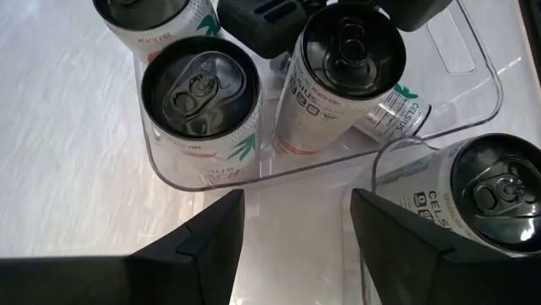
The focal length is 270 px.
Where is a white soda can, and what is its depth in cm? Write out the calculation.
Pixel: (348, 59)
Opposite edges: (292, 62), (374, 104)
Apparent size = √((374 - 292)² + (104 - 62)²) = 92 px
True size ≈ 5.0 cm
Depth = focal length · true size / apparent size = 270 · 5.0 / 92 = 14.7 cm
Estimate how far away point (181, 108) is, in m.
0.13
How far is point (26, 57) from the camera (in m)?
0.30
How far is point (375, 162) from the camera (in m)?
0.19
